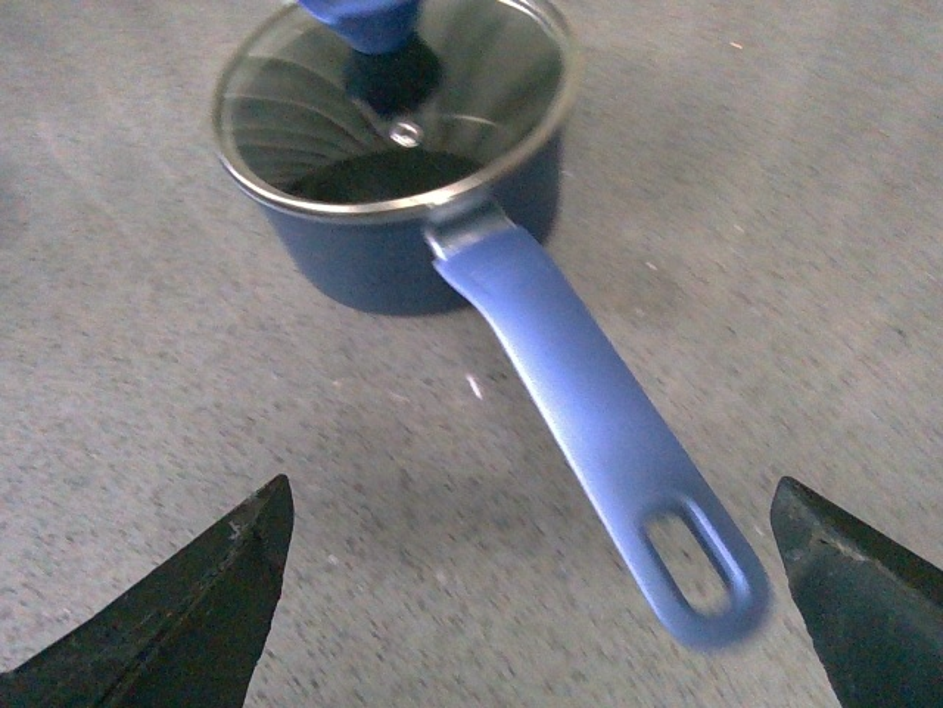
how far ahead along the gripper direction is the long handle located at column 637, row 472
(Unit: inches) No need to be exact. Around 2 in to go.
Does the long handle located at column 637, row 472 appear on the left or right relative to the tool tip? The long handle located at column 637, row 472? right.
